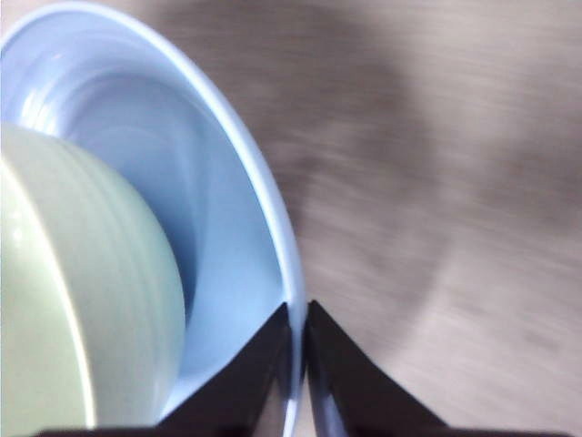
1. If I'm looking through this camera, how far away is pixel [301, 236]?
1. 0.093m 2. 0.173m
2
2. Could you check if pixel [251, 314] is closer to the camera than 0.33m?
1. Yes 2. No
1
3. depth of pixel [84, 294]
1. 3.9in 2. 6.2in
1
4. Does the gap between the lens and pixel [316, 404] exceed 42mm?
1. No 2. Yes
2
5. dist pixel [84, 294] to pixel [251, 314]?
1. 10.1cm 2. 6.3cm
2
